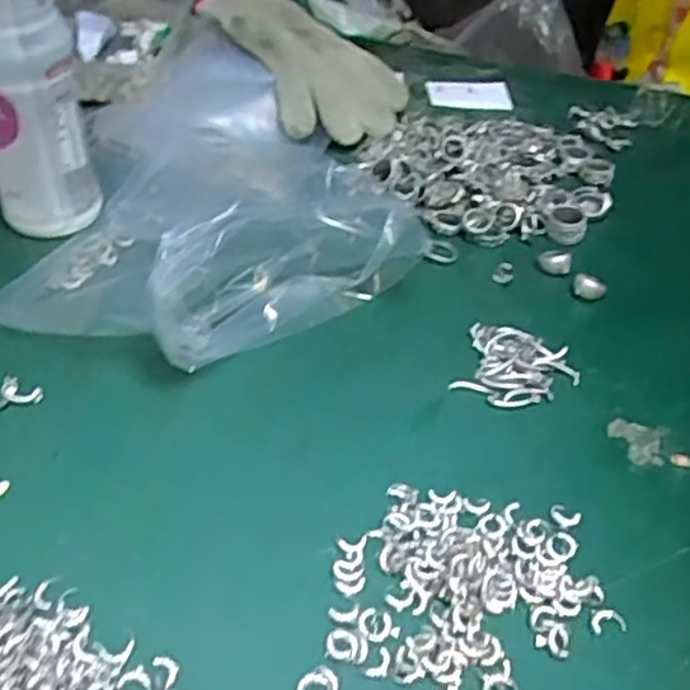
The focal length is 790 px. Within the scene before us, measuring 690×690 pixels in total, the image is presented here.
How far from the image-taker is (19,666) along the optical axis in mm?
324

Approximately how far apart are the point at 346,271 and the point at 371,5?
137.1 cm

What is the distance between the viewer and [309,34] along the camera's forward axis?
2.191 ft

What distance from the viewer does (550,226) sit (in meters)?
0.567

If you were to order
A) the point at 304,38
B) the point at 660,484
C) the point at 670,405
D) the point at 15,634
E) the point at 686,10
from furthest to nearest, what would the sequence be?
the point at 686,10 → the point at 304,38 → the point at 670,405 → the point at 660,484 → the point at 15,634

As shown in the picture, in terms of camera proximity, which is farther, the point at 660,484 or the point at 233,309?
the point at 233,309

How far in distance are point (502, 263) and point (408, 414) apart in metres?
0.157

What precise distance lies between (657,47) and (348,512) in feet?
4.627

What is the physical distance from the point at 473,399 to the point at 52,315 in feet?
0.837

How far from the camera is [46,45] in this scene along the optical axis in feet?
1.512

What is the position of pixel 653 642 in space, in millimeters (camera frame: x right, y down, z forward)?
(139, 134, 354)

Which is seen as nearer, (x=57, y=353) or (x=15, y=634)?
(x=15, y=634)

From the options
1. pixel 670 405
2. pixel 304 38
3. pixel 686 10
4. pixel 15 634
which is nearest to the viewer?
pixel 15 634

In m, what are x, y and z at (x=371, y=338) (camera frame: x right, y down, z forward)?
(0.017, -0.004, 0.490)

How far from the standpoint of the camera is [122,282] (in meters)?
0.494

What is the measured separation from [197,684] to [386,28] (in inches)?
58.95

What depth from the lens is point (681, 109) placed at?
28.45 inches

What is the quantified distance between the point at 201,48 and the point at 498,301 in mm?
345

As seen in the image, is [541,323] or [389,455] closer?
[389,455]

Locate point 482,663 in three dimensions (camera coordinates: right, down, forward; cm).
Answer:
(5.9, 13.7, 33.9)

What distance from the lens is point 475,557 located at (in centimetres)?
37.2

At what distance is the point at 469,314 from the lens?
0.507 m

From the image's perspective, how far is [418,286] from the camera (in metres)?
0.526
